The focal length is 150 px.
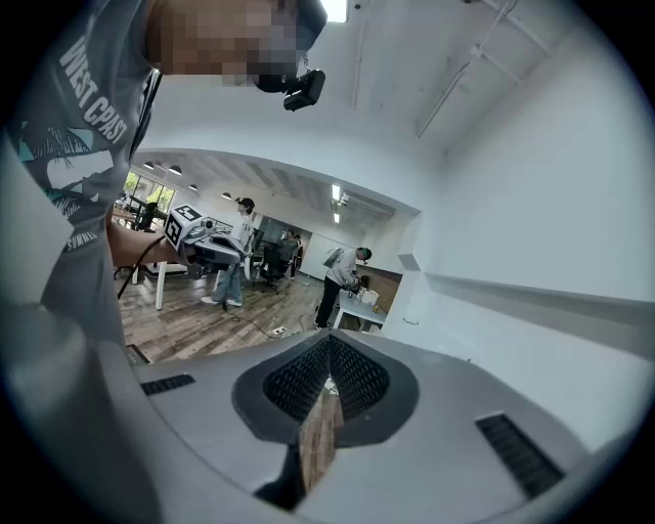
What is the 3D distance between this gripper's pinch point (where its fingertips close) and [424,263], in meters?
1.61

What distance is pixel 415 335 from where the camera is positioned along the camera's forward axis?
129.4cm

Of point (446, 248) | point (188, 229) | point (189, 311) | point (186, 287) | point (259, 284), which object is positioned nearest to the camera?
point (188, 229)

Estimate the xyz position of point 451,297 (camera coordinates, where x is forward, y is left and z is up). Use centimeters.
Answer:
(107.4, -101.3, -30.0)

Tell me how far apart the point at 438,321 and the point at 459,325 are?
243 millimetres

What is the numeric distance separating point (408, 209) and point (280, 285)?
12.292ft

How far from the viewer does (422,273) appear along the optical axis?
1409 millimetres

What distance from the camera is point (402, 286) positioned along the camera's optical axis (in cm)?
170.7

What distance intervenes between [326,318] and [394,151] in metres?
2.64

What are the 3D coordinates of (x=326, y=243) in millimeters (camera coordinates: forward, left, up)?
(5502, 103, 651)

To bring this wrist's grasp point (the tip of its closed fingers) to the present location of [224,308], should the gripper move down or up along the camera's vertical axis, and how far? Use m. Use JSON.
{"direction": "down", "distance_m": 0.645}

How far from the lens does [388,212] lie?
130.70 inches

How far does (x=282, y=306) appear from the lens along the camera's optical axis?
2.94 m

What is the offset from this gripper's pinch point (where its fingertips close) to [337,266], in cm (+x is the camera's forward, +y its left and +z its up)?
(254.3, -13.4, -4.0)

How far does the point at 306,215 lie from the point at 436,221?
14.848ft

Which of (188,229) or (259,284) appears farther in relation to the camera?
(259,284)

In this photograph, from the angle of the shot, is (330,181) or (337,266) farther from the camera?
(337,266)

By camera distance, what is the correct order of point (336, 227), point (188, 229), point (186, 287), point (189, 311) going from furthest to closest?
point (336, 227), point (186, 287), point (189, 311), point (188, 229)

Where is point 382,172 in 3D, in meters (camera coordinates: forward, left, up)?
(1.491, -0.566, 0.960)

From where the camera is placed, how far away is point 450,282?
1.14 m

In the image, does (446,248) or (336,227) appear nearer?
(446,248)

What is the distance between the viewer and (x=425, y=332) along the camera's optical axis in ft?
4.07

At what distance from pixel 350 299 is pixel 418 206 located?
1.67m

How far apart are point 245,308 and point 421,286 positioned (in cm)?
248.2

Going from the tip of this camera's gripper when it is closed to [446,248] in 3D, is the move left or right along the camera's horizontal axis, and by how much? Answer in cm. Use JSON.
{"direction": "right", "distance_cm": 100.2}

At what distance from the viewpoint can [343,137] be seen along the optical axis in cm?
150.3

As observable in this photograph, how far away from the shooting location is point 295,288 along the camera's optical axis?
4569 mm
